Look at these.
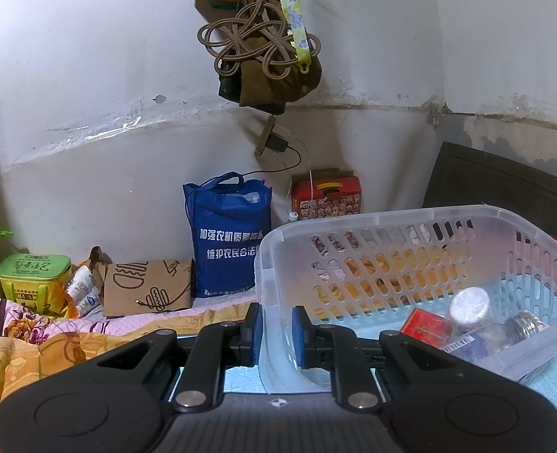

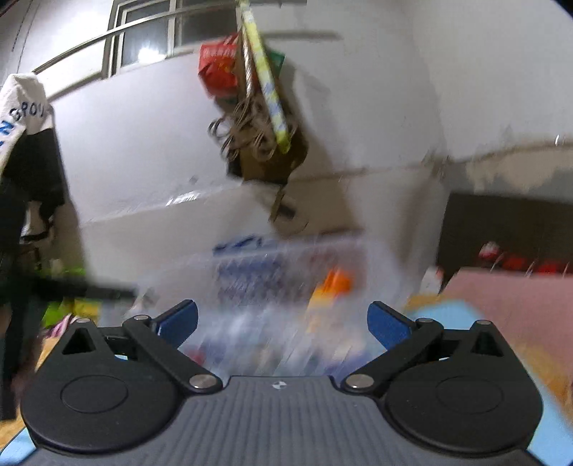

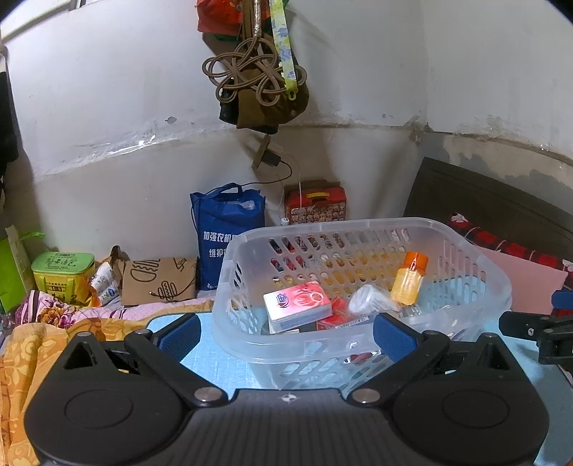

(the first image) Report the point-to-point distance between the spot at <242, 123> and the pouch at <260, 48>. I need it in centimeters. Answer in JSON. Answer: {"value_cm": 31.2}
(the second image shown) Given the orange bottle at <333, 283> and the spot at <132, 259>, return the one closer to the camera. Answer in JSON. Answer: {"value": "orange bottle at <333, 283>"}
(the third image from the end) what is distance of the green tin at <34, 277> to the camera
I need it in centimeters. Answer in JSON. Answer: {"value_cm": 67.5}
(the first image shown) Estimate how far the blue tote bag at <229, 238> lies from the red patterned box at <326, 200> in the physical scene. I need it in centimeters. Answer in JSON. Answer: {"value_cm": 40.3}
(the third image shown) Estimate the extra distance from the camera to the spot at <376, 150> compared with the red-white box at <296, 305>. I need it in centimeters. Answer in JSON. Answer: {"value_cm": 84.0}
